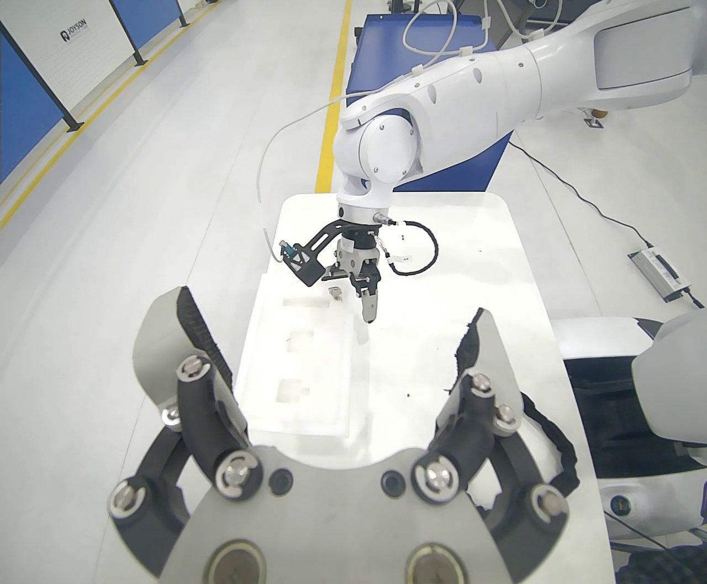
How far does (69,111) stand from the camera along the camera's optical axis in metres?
2.33

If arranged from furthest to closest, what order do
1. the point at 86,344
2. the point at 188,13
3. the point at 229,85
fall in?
the point at 188,13 → the point at 229,85 → the point at 86,344

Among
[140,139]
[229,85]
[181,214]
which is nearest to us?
[181,214]

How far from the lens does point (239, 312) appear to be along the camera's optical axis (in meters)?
1.27

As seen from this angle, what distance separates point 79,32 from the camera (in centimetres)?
221.8

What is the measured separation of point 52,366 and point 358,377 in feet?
5.30

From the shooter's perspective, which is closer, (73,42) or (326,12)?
(73,42)

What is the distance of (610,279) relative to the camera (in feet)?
3.99

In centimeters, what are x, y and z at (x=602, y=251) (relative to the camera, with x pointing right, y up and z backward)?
(137.6, 23.4, -129.5)

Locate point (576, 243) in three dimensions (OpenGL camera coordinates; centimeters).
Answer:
(126.1, 28.4, -133.3)

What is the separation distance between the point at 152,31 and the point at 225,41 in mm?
1039

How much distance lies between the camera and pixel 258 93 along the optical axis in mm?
2305

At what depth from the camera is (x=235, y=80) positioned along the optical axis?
2.48 metres

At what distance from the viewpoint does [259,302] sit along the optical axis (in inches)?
21.09

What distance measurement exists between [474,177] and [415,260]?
1.123 feet

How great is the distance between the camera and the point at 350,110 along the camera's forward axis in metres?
0.31

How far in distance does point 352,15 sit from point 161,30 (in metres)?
2.58

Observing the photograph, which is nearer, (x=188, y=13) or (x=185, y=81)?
(x=185, y=81)

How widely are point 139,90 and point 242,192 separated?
2.34 meters

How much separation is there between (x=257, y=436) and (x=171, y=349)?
1.399 ft

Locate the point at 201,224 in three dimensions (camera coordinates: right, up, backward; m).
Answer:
(-0.820, 0.431, -1.563)

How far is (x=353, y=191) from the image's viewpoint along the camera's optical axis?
37.0 cm

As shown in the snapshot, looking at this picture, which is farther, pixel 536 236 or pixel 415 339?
pixel 536 236
